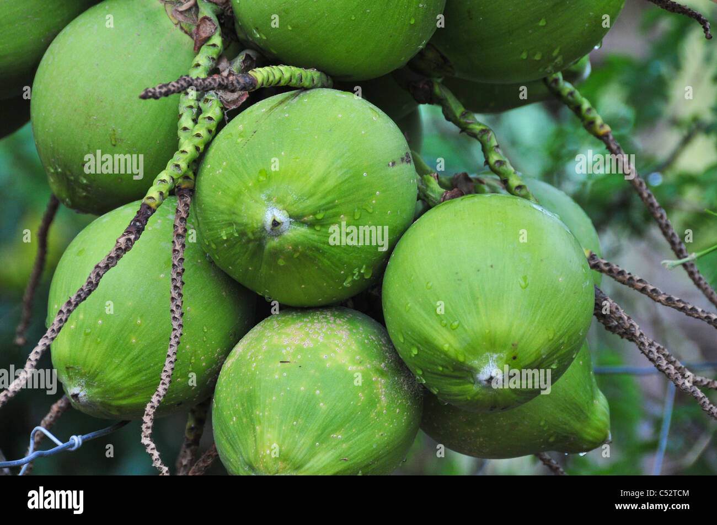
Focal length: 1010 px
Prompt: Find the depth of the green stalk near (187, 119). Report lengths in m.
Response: 0.79

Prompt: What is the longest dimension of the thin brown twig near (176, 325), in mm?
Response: 213

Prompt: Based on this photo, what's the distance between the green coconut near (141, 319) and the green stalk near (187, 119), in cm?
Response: 16

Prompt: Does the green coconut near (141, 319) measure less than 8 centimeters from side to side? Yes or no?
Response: no

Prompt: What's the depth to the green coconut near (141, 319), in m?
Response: 0.80

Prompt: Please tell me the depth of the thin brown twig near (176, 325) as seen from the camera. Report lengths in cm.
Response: 75

